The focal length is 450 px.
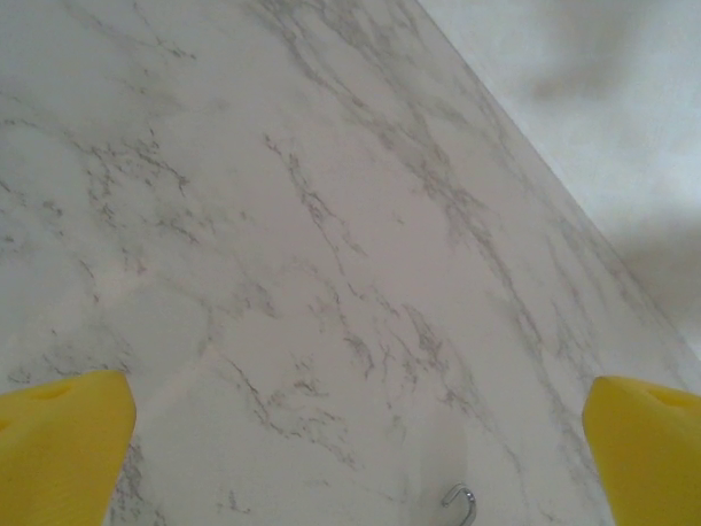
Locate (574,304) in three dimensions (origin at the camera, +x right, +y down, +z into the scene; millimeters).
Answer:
(214, 40, 426)

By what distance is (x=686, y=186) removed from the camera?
1.517 ft

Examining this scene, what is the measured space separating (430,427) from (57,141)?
0.246 metres

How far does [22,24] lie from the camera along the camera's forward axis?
22.0 cm

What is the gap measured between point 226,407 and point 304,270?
0.288 ft

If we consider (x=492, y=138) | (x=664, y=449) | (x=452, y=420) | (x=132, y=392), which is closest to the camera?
(x=664, y=449)

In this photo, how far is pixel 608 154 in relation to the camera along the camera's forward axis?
1.593 ft

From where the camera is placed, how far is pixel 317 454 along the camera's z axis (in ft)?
0.716

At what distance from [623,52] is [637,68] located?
0.021m

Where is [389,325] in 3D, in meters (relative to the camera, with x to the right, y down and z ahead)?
(0.024, 0.039, 0.279)

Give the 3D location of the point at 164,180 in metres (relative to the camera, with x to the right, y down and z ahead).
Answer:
(-0.095, -0.042, 0.230)

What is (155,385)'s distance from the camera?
0.621 ft

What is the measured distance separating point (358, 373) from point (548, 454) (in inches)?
6.64

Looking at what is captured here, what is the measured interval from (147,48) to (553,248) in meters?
0.390

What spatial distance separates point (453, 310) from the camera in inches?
12.61

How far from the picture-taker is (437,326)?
0.997 ft

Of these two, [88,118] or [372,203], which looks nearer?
[88,118]

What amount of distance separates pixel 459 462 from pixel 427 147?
0.251 m

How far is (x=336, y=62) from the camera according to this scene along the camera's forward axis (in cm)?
36.3

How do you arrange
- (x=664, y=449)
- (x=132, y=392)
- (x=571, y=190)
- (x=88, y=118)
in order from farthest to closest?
(x=571, y=190)
(x=88, y=118)
(x=132, y=392)
(x=664, y=449)

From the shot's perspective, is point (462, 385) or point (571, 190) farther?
point (571, 190)

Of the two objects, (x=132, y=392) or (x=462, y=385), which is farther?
(x=462, y=385)

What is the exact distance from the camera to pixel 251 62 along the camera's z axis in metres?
0.305
